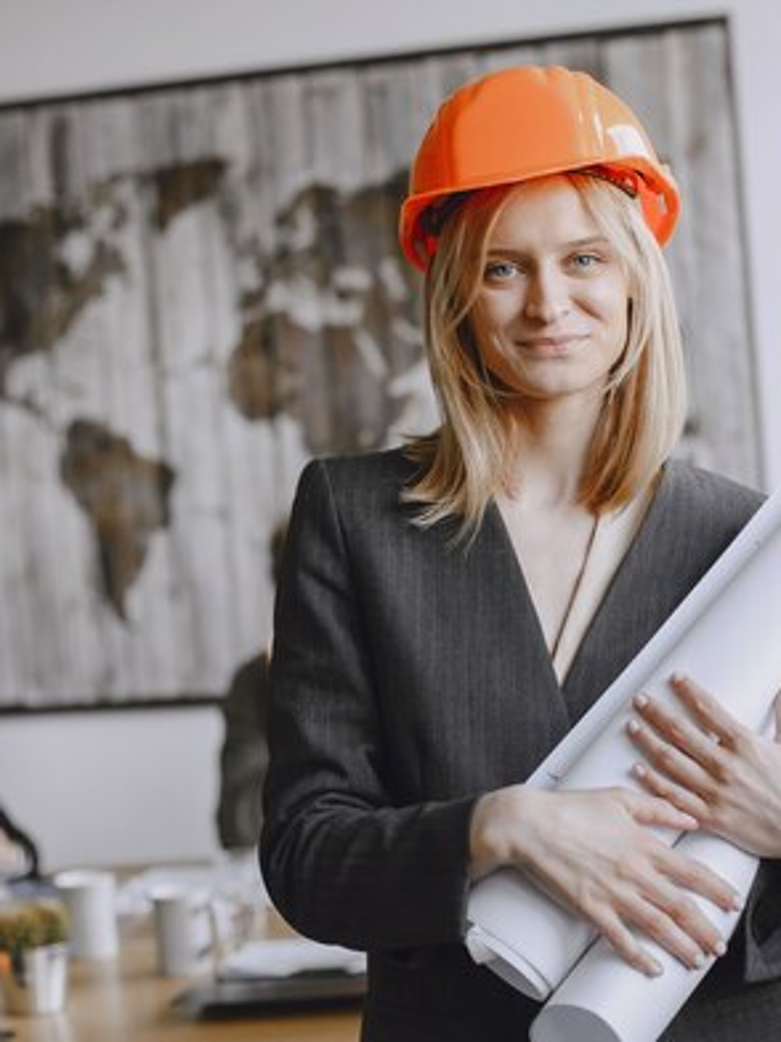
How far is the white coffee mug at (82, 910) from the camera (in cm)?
244.1
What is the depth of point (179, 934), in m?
2.30
